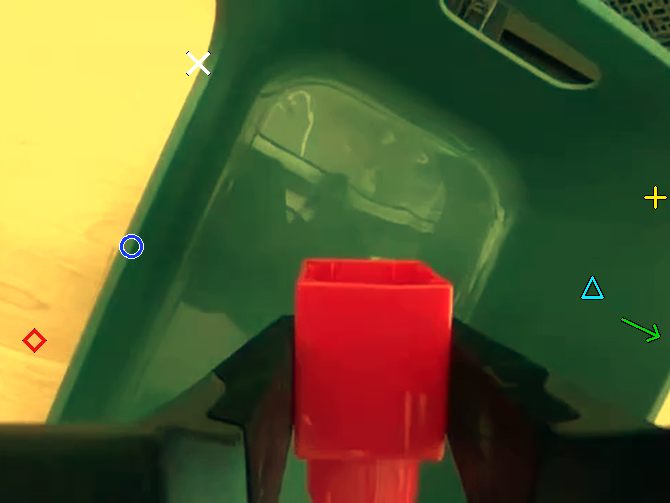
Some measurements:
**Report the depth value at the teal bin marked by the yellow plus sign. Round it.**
13 centimetres.

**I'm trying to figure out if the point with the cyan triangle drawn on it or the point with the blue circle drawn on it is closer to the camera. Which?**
The point with the blue circle drawn on it.

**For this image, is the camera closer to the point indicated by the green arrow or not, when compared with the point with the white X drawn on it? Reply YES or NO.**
YES.

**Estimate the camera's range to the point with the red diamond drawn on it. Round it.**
15 centimetres.

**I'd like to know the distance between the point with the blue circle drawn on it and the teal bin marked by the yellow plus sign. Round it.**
14 centimetres.

